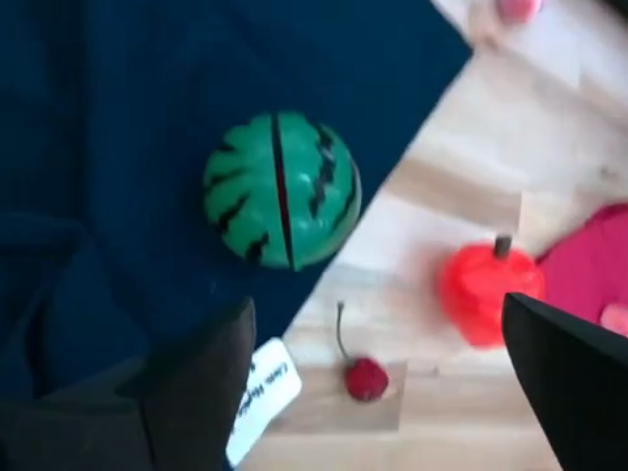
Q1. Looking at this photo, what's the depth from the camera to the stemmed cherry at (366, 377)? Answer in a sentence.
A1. From the lens, the stemmed cherry at (366, 377) is about 0.21 meters away.

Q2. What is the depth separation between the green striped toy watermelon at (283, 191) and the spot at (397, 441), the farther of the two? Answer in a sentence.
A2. The additional distance from the camera to the spot at (397, 441), beyond the green striped toy watermelon at (283, 191), is 0.09 meters.

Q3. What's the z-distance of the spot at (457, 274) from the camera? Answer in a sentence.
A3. Looking through the camera, the spot at (457, 274) is about 0.22 meters away.

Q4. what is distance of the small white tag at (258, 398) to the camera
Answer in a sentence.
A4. The small white tag at (258, 398) sits 0.19 meters from the camera.

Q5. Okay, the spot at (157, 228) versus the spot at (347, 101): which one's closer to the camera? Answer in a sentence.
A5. Of the spot at (157, 228) and the spot at (347, 101), the camera is closer to the spot at (157, 228).

